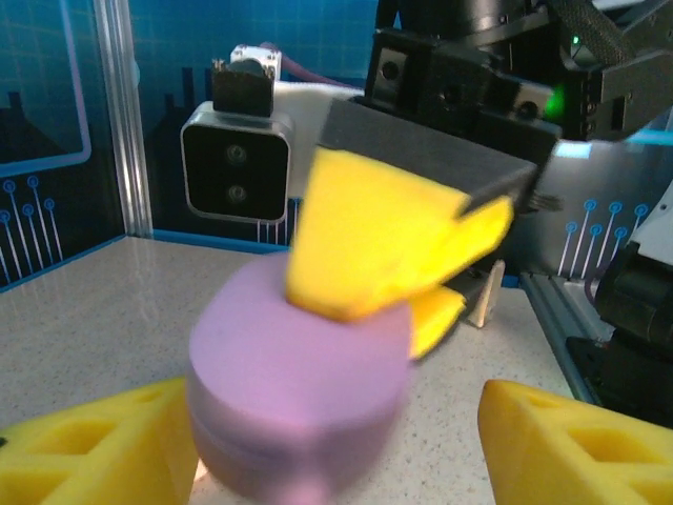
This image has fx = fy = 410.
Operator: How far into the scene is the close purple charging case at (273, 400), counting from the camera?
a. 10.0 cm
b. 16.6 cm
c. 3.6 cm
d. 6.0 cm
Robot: d
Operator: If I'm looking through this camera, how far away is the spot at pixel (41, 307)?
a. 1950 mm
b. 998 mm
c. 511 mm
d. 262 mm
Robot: c
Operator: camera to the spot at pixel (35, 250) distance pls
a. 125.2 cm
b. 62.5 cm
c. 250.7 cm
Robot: b
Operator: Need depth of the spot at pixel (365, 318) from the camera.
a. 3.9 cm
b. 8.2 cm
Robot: b
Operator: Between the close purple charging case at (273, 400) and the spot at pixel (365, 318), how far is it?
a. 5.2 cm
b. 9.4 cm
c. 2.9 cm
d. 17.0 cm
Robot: c
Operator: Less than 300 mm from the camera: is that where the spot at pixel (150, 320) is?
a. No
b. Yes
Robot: a
